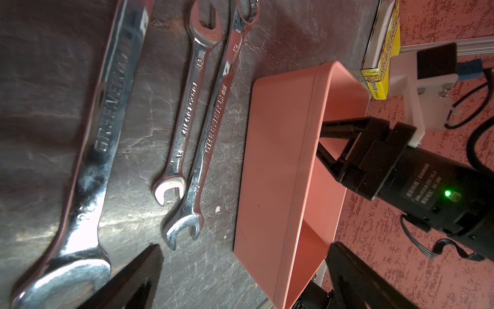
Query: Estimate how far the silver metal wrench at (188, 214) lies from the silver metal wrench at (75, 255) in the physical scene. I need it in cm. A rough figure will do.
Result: 8 cm
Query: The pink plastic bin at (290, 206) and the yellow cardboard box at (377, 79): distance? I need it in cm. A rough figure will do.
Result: 54 cm
